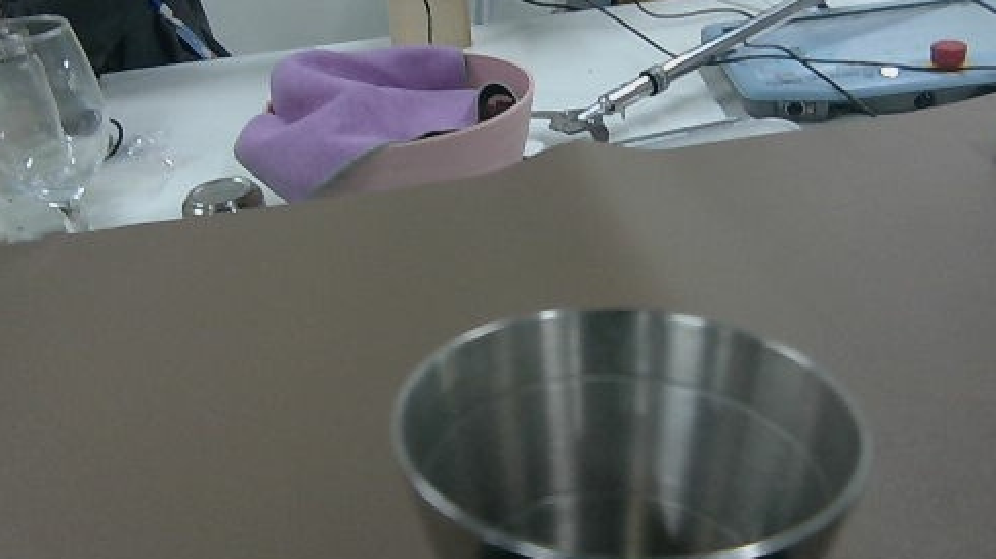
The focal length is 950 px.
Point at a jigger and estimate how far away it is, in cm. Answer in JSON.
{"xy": [636, 482], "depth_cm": 22.2}
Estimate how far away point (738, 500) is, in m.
0.213
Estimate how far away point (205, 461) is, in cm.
33.4
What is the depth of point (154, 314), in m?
0.428
